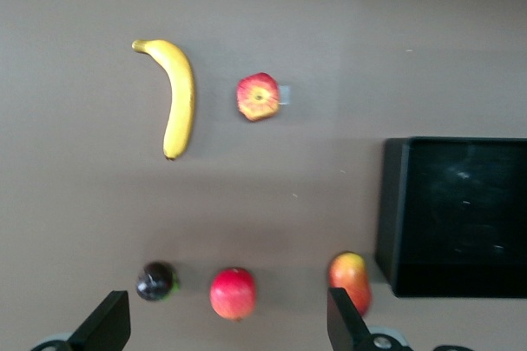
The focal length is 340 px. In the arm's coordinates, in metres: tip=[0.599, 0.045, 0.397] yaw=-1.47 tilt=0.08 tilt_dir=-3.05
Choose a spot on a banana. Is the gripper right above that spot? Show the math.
Banana: pixel (167, 53)
Spot straight below the gripper: (245, 167)
Gap right in the image ≈ -0.115 m
Gap up in the image ≈ 0.182 m
Image right, in the arm's axes = (cos(yaw), sin(yaw)) = (cos(-1.47), sin(-1.47)) = (0.101, -0.995)
Image up, in the arm's axes = (-sin(yaw), cos(yaw)) = (0.995, 0.101)
Move = gap right * image right + gap up * image up = -0.115 * (0.101, -0.995) + 0.182 * (0.995, 0.101) = (0.169, 0.133) m
Goal = tip + move = (0.599, 0.045) + (0.169, 0.133) = (0.768, 0.178) m
Length of the move = sqrt(0.169^2 + 0.133^2) = 0.215 m
Lined up (within 0.02 m)? 0.215 >= 0.02, so no
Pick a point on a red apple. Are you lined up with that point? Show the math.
Red apple: pixel (233, 295)
Spot straight below the gripper: (245, 167)
Gap right in the image ≈ -0.023 m
Gap up in the image ≈ -0.196 m
Image right, in the arm's axes = (cos(yaw), sin(yaw)) = (cos(-1.47), sin(-1.47)) = (0.101, -0.995)
Image up, in the arm's axes = (-sin(yaw), cos(yaw)) = (0.995, 0.101)
Move = gap right * image right + gap up * image up = -0.023 * (0.101, -0.995) + (-0.196) * (0.995, 0.101) = (-0.197, 0.003) m
Goal = tip + move = (0.599, 0.045) + (-0.197, 0.003) = (0.402, 0.048) m
Length of the move = sqrt((-0.197)^2 + 0.003^2) = 0.197 m
Lined up (within 0.02 m)? 0.197 >= 0.02, so no
